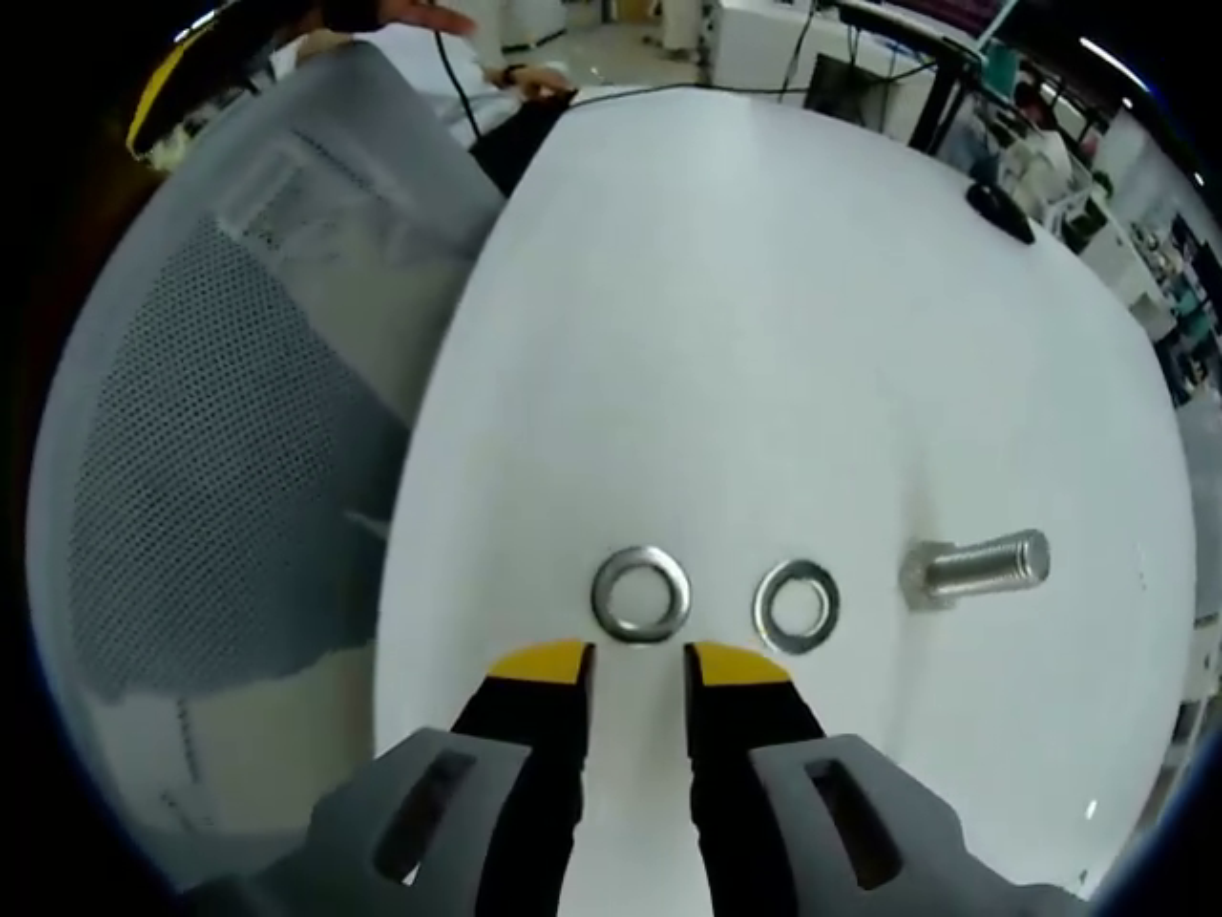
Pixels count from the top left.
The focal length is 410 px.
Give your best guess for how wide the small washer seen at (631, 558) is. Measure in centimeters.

3.5 cm

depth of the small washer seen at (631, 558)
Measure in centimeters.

14.3 cm or so.

